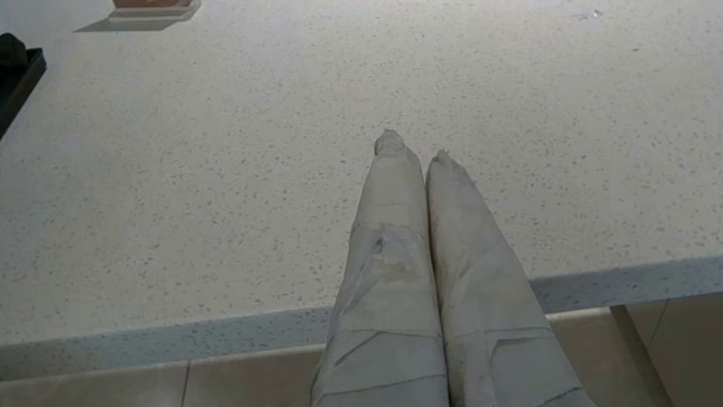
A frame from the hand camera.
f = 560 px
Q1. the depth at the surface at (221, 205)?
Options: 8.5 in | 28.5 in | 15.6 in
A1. 15.6 in

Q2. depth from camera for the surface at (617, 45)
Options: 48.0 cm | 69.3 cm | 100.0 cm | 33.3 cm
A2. 48.0 cm

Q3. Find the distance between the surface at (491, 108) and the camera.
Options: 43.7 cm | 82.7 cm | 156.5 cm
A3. 43.7 cm

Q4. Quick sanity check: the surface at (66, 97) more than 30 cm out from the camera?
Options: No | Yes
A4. Yes

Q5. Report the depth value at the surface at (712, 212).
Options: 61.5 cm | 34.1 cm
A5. 34.1 cm

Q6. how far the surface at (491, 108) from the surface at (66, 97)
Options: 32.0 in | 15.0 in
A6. 15.0 in

